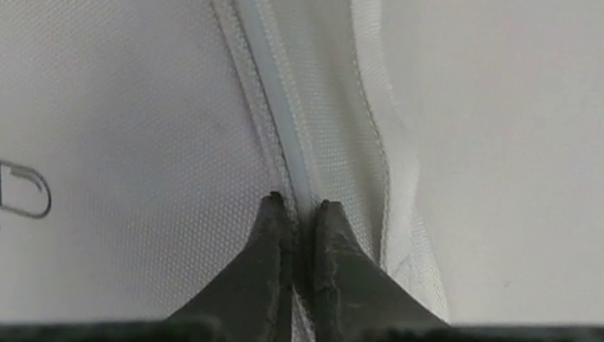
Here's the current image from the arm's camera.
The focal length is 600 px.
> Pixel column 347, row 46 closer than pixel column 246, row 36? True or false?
False
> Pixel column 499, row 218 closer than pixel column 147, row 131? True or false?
False
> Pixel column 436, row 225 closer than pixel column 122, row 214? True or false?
False
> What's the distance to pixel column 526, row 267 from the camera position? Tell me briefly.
The distance between the lens and pixel column 526, row 267 is 210 millimetres.
